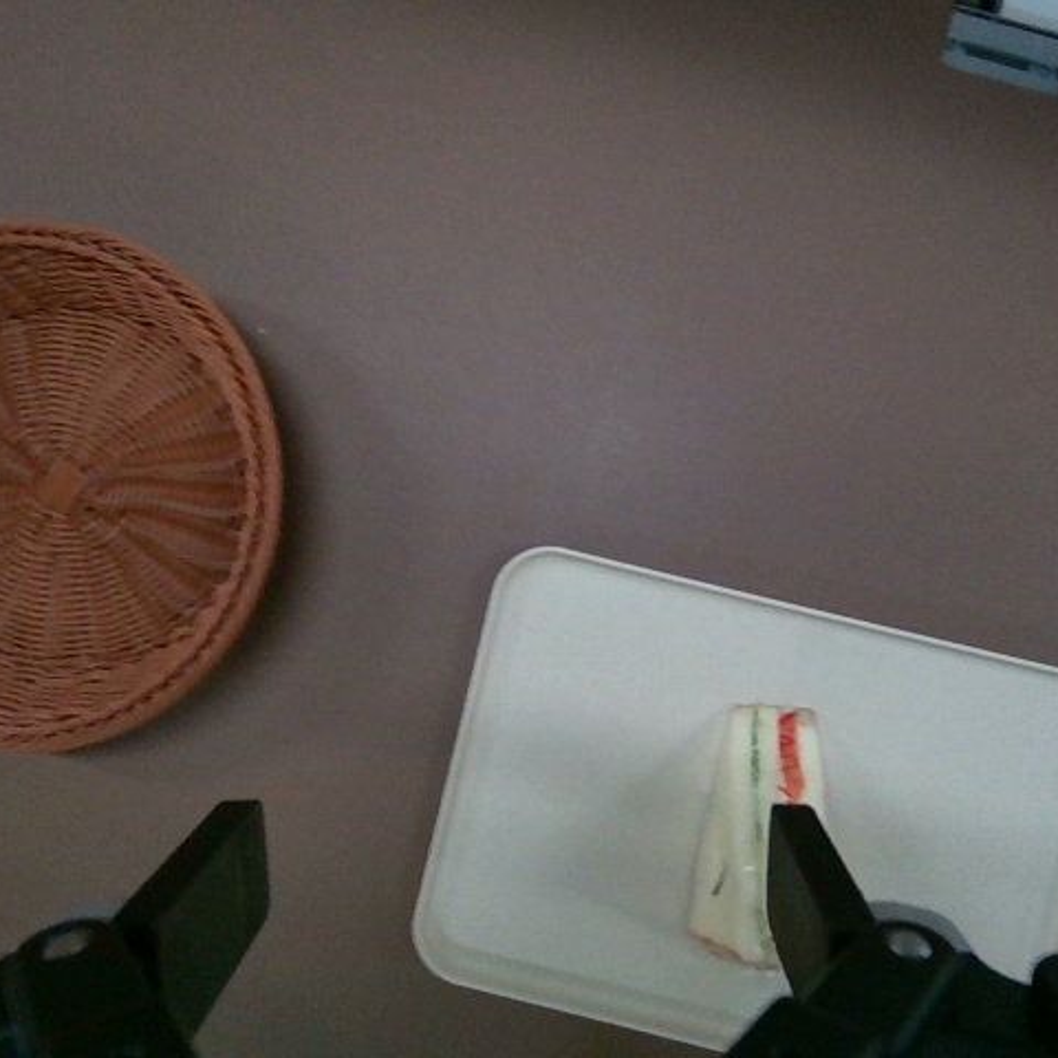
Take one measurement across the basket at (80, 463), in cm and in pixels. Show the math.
Physical size ≈ 28.3 cm
Opposite edges: (79, 230), (79, 746)
Size in pixels = 746 - 230 = 516 px
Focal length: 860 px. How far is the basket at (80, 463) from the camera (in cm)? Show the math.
Distance = focal length * physical size / size in pixels = 860 * 28.3 / 516 = 47.2 cm
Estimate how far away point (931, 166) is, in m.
0.513
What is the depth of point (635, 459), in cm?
51.4
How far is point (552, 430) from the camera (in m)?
0.516
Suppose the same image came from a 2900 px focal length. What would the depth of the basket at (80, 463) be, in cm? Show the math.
Distance = focal length * physical size / size in pixels = 2900 * 28.3 / 516 = 159.1 cm
